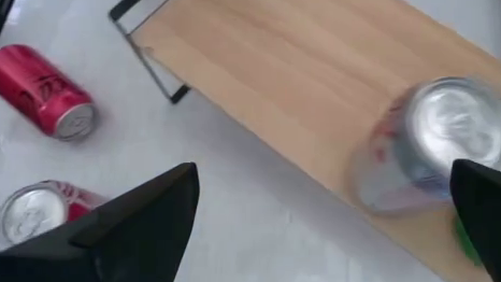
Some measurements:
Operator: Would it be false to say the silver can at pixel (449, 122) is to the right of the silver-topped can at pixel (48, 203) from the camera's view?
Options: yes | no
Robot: no
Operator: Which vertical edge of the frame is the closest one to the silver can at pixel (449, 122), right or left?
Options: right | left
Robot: right
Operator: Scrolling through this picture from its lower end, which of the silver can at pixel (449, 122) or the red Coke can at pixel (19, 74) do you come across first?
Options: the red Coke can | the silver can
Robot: the silver can
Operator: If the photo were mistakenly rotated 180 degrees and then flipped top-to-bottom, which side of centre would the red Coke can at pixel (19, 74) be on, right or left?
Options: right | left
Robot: right
